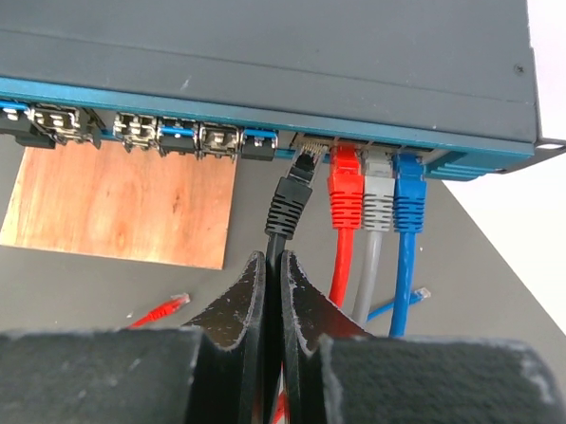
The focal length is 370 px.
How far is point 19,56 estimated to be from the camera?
118mm

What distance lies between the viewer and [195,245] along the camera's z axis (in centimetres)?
40.2

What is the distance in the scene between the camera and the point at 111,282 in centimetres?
38.6

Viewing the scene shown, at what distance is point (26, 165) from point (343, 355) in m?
0.451

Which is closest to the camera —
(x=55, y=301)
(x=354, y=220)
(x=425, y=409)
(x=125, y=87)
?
(x=425, y=409)

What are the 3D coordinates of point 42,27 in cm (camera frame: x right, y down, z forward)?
(-7.9, -6.1, 12.1)

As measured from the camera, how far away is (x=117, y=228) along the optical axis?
1.280 ft

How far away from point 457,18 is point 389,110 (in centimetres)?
5.2

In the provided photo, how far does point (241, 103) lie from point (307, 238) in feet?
1.044

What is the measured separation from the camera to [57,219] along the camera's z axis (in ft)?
1.250

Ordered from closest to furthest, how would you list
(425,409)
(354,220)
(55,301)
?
(425,409) < (354,220) < (55,301)

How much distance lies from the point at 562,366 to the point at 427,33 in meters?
0.506

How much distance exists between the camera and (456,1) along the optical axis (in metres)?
0.149

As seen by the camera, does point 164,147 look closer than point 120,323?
Yes

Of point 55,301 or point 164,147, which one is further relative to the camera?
point 55,301

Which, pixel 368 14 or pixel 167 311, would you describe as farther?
pixel 167 311

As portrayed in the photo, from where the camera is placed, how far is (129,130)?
0.444 ft

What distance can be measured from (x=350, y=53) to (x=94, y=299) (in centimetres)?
35.8

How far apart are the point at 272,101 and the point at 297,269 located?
5.9 cm

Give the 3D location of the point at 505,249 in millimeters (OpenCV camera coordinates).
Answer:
(289, 49, 477)

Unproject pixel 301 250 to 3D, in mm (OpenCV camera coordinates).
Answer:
(21, 45, 432)

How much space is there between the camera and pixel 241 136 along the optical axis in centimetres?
13.5

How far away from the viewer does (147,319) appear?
38.2 centimetres
